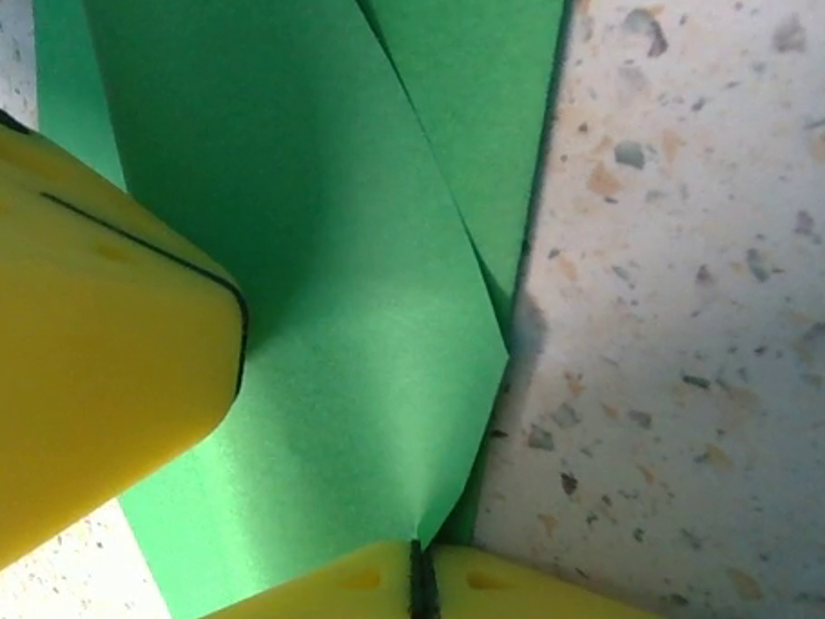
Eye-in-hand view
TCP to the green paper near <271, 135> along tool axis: 0.7 inches
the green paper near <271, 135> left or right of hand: left
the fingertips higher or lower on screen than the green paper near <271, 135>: lower
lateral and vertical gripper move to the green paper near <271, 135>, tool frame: left 0.8 inches, then up 2.1 inches
